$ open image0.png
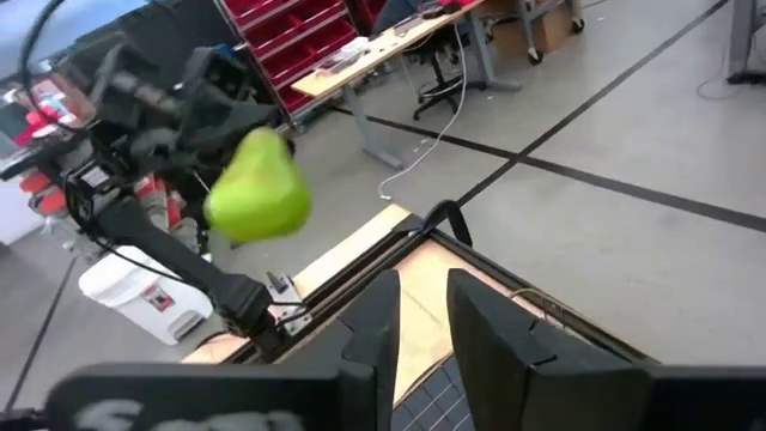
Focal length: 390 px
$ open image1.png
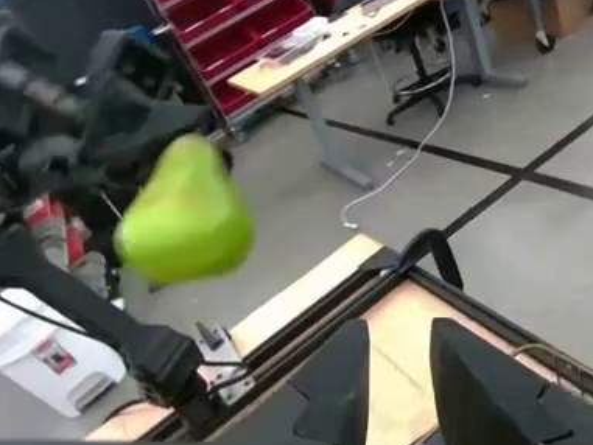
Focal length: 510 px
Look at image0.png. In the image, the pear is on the left.
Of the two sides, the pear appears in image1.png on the left.
